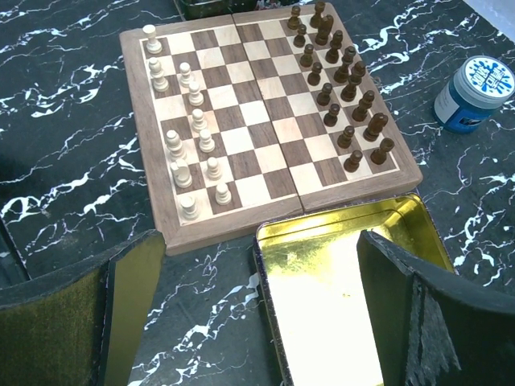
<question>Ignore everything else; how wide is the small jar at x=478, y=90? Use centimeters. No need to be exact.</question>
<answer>6</answer>
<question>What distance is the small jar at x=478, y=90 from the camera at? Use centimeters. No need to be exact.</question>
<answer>39</answer>
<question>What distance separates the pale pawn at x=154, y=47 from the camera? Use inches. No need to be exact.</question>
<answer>16</answer>
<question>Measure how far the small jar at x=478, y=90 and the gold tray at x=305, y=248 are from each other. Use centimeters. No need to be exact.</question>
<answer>26</answer>
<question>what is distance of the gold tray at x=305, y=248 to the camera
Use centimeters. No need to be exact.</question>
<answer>36</answer>
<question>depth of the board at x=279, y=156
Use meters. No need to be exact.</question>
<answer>0.38</answer>
